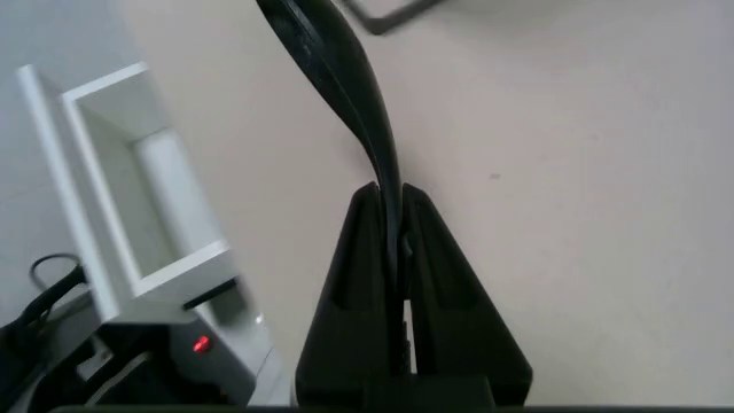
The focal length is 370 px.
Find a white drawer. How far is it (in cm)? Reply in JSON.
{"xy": [151, 246], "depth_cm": 54.4}
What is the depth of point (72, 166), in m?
0.479
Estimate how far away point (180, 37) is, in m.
0.229
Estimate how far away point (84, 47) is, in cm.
113.3
